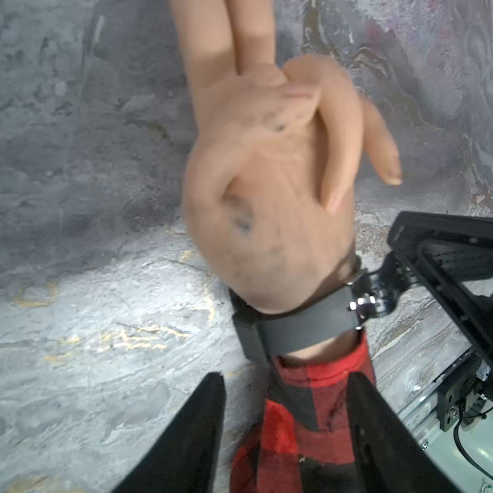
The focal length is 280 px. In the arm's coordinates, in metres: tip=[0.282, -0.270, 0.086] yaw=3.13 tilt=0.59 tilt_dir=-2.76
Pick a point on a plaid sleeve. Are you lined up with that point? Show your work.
Plaid sleeve: pixel (293, 454)
Spot straight below the gripper: (244, 333)
Gap right in the image ≈ 0.025 m
Gap up in the image ≈ -0.080 m
Image right, in the arm's axes = (cos(yaw), sin(yaw)) = (cos(3.13), sin(3.13)) = (-1.000, 0.012)
Image up, in the arm's axes = (-sin(yaw), cos(yaw)) = (-0.012, -1.000)
Move = gap right * image right + gap up * image up = 0.025 * (-1.000, 0.012) + (-0.080) * (-0.012, -1.000) = (-0.024, 0.080) m
New position = tip + move = (0.282, -0.270) + (-0.024, 0.080) = (0.258, -0.190) m
Distance to move = sqrt((-0.024)^2 + 0.080^2) = 0.084 m
Lined up (within 0.02 m)? 0.084 >= 0.02, so no
